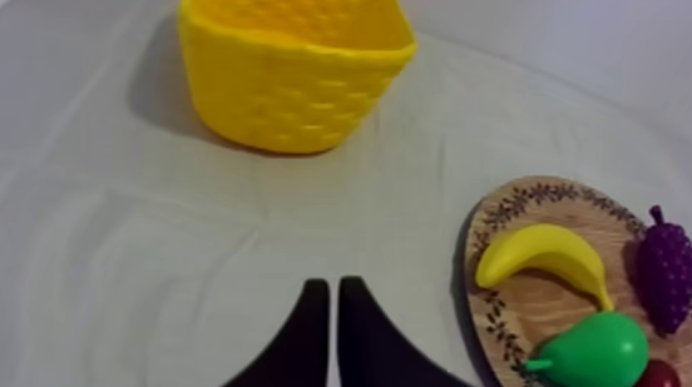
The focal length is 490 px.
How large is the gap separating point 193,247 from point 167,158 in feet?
0.327

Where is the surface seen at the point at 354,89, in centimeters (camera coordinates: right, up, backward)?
(0.7, 8.1, -37.4)

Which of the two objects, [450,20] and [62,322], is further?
[450,20]

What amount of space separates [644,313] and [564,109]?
0.363m

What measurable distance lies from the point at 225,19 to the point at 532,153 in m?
0.386

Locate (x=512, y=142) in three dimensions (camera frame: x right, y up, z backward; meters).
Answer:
(0.199, 0.062, -0.557)

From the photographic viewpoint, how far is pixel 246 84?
1.165 ft

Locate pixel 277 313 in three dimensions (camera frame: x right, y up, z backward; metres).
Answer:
(-0.046, -0.081, -0.320)

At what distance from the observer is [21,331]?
0.256 m

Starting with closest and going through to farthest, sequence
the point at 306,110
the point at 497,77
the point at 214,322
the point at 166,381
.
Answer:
the point at 166,381, the point at 214,322, the point at 306,110, the point at 497,77

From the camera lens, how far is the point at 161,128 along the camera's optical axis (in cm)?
42.5

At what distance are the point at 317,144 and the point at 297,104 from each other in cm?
5.7

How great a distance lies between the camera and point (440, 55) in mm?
678

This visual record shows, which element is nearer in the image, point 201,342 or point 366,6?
point 201,342

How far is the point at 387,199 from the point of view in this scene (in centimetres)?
43.1

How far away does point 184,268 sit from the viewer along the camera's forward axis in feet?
1.077

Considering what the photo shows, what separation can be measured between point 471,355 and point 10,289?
334 mm

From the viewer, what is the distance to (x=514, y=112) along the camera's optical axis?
614 millimetres

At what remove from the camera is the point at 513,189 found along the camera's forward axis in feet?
1.527

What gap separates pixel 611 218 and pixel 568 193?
62mm

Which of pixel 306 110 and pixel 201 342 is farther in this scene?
pixel 306 110

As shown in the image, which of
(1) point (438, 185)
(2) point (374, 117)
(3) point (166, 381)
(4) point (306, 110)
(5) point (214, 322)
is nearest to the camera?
(3) point (166, 381)

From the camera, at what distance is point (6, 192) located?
1.075 ft
